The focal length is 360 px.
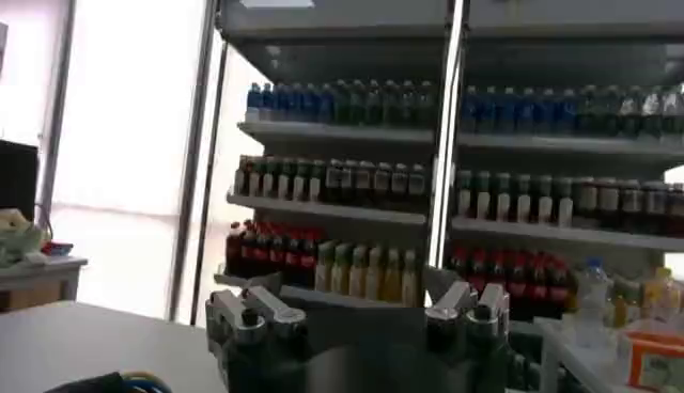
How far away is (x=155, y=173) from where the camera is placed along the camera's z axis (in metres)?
2.473

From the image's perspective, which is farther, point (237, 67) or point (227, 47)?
point (237, 67)

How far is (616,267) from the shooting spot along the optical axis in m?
1.544

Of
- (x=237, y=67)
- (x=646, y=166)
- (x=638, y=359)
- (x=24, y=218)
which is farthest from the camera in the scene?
(x=237, y=67)

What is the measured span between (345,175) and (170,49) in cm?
186.8

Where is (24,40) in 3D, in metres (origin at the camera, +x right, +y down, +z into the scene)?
(-2.432, -1.231, 2.654)

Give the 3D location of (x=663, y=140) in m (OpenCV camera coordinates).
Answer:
(1.181, -0.234, 1.304)

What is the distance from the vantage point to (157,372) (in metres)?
0.556

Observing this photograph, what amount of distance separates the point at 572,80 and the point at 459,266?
0.963 metres

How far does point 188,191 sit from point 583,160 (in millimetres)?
2231

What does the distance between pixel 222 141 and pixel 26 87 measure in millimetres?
1735

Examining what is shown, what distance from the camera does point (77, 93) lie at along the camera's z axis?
268.4cm

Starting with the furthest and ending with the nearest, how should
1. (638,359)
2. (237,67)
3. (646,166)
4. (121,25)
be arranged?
1. (121,25)
2. (237,67)
3. (646,166)
4. (638,359)

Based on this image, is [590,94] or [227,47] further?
[227,47]

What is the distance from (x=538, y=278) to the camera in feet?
4.274

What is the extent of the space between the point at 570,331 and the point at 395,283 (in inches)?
23.83

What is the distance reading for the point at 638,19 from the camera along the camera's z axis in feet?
3.745

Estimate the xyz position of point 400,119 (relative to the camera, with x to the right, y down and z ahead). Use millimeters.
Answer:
(232, -360, 1516)

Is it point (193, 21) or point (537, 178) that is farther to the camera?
point (193, 21)

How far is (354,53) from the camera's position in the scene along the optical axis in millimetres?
1538

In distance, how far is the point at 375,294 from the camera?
1.426 m

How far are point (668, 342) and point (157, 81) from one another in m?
2.930

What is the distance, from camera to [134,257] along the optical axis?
2.472 metres
